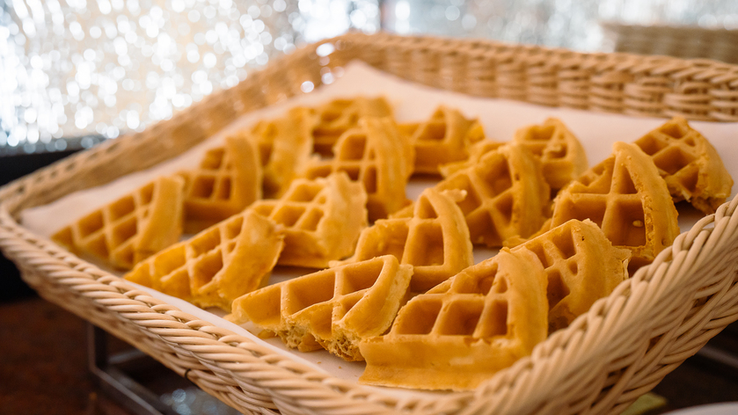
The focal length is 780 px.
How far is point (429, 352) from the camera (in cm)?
29.1
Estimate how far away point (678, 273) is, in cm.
27.2
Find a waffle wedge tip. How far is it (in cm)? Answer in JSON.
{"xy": [330, 306], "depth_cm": 33.2}
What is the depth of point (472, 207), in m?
0.408
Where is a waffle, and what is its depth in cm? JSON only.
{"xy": [463, 326], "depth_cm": 30.4}
